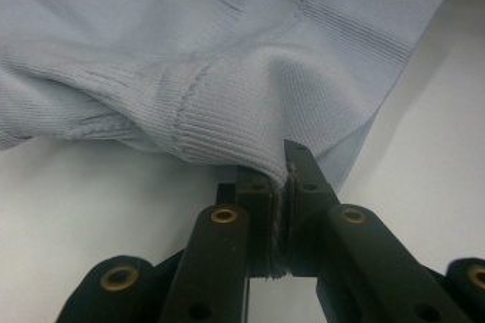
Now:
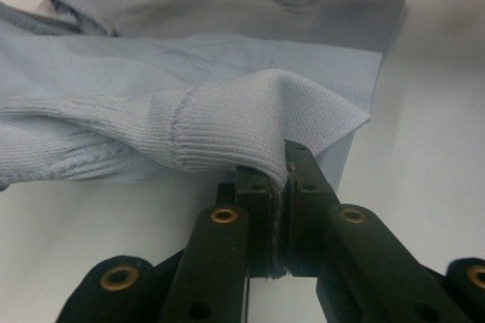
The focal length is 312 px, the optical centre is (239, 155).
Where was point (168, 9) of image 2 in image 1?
out of view
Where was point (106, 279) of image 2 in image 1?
on the gripper
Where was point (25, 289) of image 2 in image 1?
out of view
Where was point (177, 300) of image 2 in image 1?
on the gripper
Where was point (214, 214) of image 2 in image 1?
on the gripper
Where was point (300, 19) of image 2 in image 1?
out of view
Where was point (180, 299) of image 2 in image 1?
on the gripper
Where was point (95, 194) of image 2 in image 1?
hidden
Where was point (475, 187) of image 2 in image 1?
out of view
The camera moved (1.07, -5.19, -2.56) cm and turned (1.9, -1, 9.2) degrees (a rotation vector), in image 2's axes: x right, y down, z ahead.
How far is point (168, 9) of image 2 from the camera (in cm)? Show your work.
In image 1: out of view, so can't triangulate
Depth by eye ≈ 26.5 cm
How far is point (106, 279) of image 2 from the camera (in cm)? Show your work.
In image 1: it moves with the camera, so can't triangulate
Depth by eye ≈ 5.9 cm
